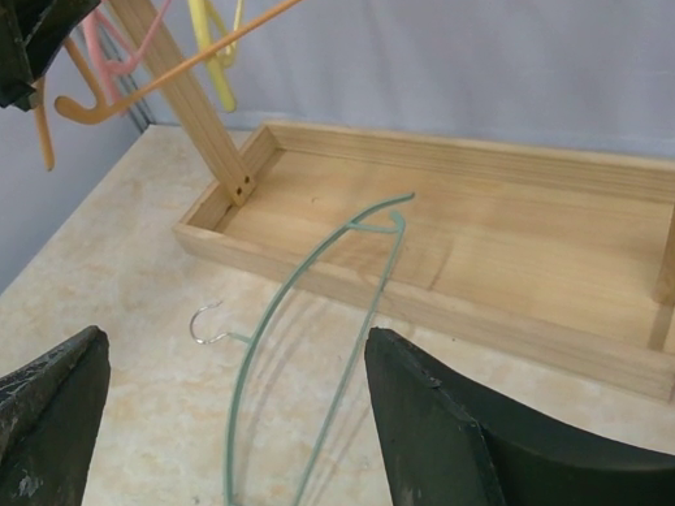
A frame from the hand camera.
Query: Give the depth of the spot at pixel (618, 206) relative to the camera. [cm]
Result: 64.1 cm.
Query: How far off is the spot at pixel (182, 98) from whoever took this picture? [cm]
Result: 66.7 cm.
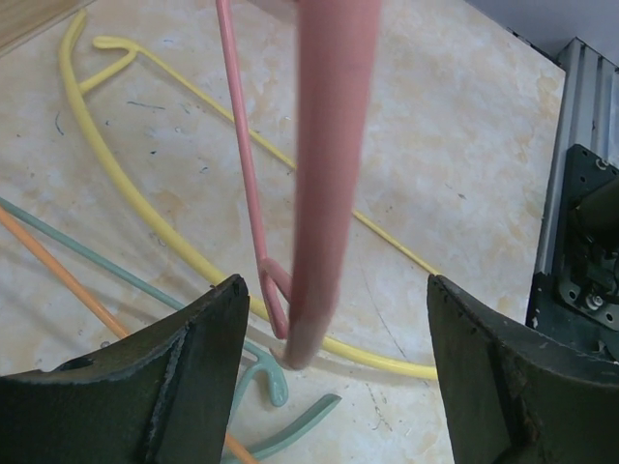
Query: Give the depth of the spot at pixel (210, 417) relative to the camera. [cm]
Result: 10.7 cm.
Query: How far off is the spot at pixel (543, 159) from whoever took this picture? [cm]
Result: 41.8 cm.
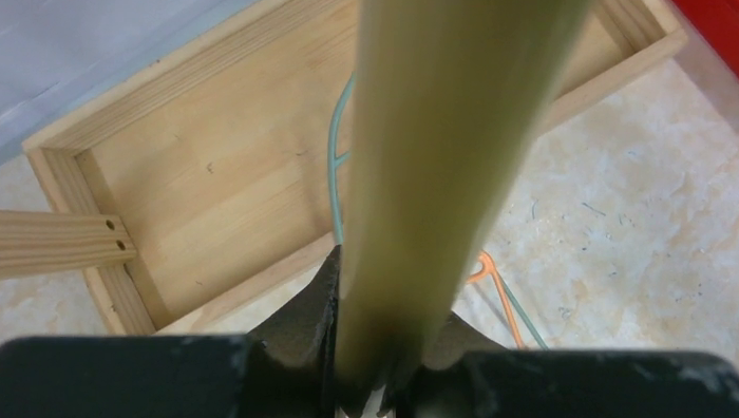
Query: Give the depth of the spot at pixel (113, 229) relative to the camera. [cm]
Result: 43.5 cm.
Query: How far off is the spot at pixel (238, 325) from whoever took this picture? [cm]
Result: 44.3 cm.
